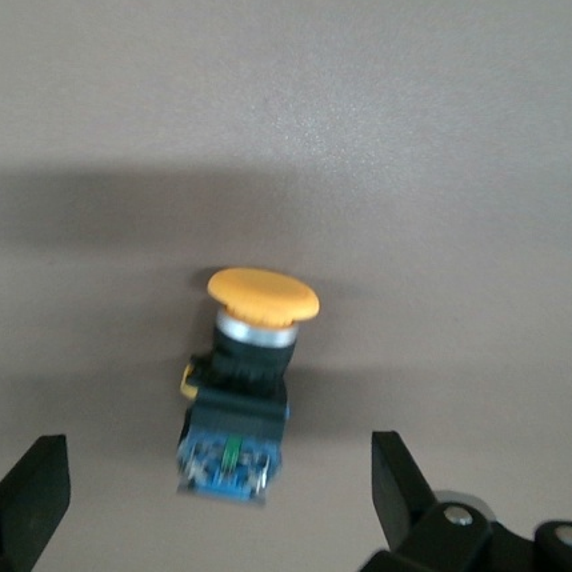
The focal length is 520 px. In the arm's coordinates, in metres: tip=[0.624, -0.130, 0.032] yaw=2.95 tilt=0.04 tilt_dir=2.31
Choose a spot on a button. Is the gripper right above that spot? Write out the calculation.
Button: at (244, 380)
Going straight down, the gripper lands at: (220, 426)
Gap right in the picture ≈ 0.009 m
Gap up in the picture ≈ 0.014 m
Picture right, in the arm's axes = (cos(yaw), sin(yaw)) = (cos(2.95), sin(2.95)) = (-0.982, 0.190)
Picture up, in the arm's axes = (-sin(yaw), cos(yaw)) = (-0.190, -0.982)
Move = gap right × picture right + gap up × picture up = 0.009 × (-0.982, 0.190) + 0.014 × (-0.190, -0.982) = (-0.011, -0.012) m
Target = tip + move = (0.624, -0.130) + (-0.011, -0.012) = (0.613, -0.142) m
Length of the move = √((-0.011)² + (-0.012)²) = 0.016 m
Lined up (within 0.02 m)? 0.016 < 0.02, so yes
